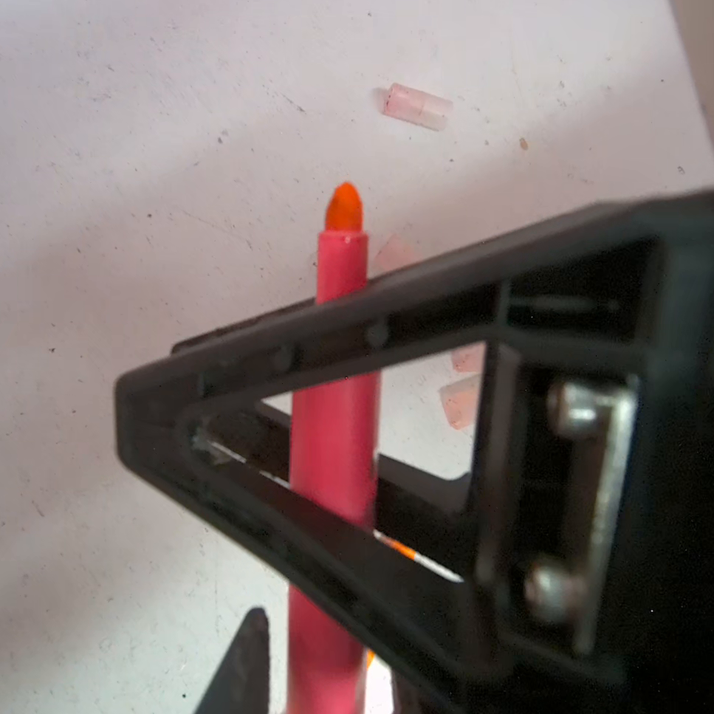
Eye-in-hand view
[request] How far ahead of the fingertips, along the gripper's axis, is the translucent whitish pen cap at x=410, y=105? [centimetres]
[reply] 25 cm
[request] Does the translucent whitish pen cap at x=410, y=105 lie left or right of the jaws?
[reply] right
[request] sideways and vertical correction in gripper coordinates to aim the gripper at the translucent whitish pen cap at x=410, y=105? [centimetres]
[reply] 5 cm to the right and 8 cm up
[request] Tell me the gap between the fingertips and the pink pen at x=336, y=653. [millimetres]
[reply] 11 mm
